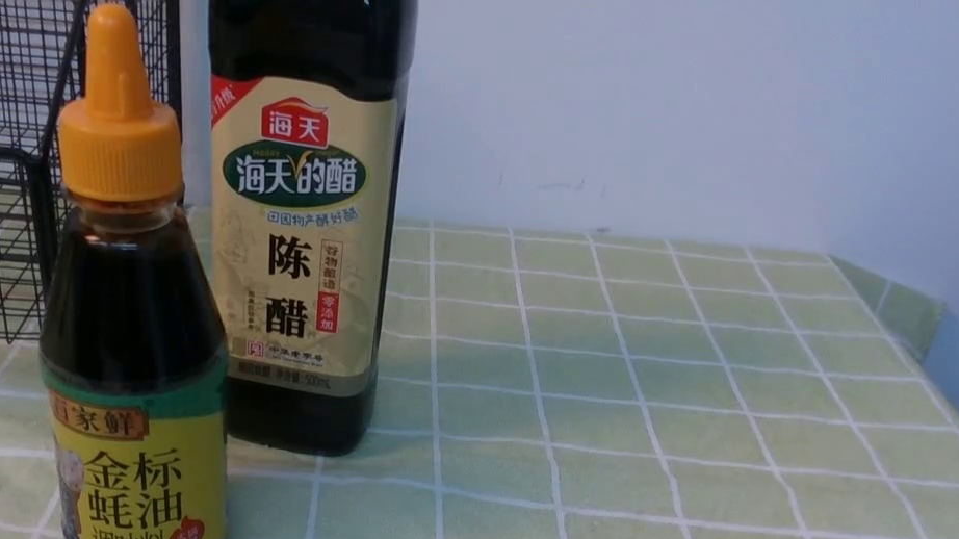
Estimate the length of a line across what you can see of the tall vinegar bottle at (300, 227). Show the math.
Actual span ≈ 6.5 cm
Endpoints: (212, 227), (391, 227)
Span in the image = 391 - 212 = 179 px
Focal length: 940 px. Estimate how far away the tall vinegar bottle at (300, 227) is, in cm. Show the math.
Distance from the camera = focal length × actual span / span in the image = 940 × 6.5 / 179 = 34.1 cm
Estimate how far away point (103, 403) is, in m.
0.277
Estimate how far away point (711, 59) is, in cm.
52.9
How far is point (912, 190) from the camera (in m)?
0.568
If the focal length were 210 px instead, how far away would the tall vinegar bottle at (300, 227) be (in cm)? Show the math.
Distance from the camera = focal length × actual span / span in the image = 210 × 6.5 / 179 = 7.6 cm
